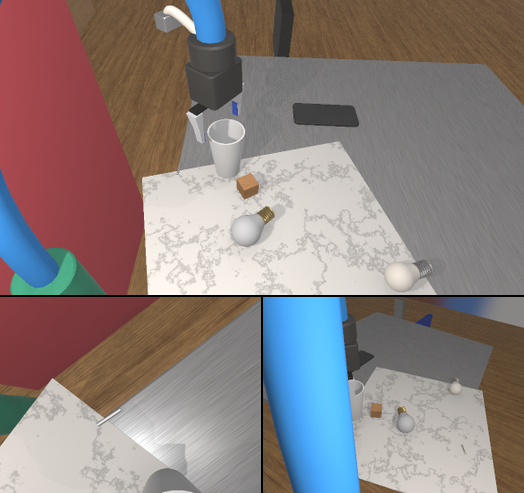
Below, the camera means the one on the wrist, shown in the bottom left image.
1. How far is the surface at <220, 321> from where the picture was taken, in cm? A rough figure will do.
Roughly 121 centimetres.
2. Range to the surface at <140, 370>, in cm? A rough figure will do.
Roughly 123 centimetres.
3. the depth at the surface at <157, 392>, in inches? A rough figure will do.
Roughly 11 inches.
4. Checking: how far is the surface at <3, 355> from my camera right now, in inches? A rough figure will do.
Roughly 32 inches.
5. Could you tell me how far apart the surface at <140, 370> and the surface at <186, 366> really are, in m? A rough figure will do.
Roughly 0.95 metres.
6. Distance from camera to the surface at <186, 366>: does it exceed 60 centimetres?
No.
